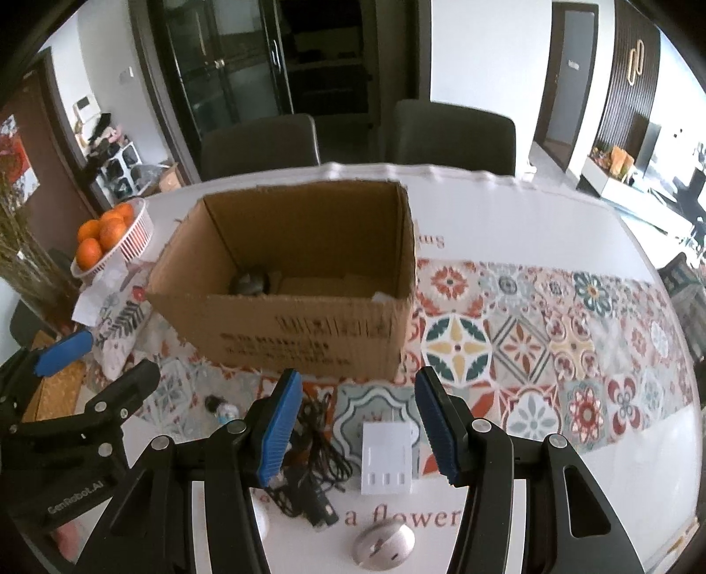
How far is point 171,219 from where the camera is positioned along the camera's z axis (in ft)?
1.722

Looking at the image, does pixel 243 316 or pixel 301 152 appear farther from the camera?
pixel 301 152

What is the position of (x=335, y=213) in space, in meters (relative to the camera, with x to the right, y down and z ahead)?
(-0.023, -0.097, 0.280)

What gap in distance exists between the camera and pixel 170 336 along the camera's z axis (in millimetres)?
340

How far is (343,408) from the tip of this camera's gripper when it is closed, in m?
0.166

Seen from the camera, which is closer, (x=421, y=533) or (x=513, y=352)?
(x=421, y=533)

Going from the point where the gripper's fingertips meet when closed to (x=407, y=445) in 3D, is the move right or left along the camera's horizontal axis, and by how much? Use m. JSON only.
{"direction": "right", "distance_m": 0.047}

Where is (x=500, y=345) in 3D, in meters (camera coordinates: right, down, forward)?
(0.178, 0.051, 0.302)

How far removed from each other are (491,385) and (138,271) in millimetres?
541

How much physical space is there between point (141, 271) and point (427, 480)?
0.498 m

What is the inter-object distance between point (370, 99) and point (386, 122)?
0.169 meters

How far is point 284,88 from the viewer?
107.6 centimetres

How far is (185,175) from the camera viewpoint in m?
1.422

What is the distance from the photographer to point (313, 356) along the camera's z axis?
241mm

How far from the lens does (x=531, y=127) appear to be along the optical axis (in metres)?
1.006

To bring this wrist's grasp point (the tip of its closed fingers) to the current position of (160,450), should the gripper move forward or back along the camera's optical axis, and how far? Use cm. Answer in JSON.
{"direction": "back", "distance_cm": 7.4}

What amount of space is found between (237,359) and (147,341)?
20.7 cm

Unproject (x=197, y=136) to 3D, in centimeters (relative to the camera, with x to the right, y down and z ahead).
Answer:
(-103.1, -108.1, 128.5)

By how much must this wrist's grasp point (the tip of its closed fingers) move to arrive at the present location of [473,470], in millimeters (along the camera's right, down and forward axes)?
(31, 9, -70)

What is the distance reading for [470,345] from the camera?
1.005 feet

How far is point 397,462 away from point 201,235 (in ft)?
1.066

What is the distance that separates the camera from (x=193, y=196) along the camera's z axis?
0.574 m

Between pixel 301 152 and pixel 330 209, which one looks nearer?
pixel 330 209

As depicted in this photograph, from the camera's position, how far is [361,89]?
2340 millimetres

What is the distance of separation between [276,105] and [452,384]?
1.591 metres

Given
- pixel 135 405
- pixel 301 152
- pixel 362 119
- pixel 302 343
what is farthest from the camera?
pixel 362 119

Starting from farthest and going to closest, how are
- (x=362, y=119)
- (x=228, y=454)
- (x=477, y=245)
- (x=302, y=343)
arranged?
(x=362, y=119) → (x=477, y=245) → (x=302, y=343) → (x=228, y=454)
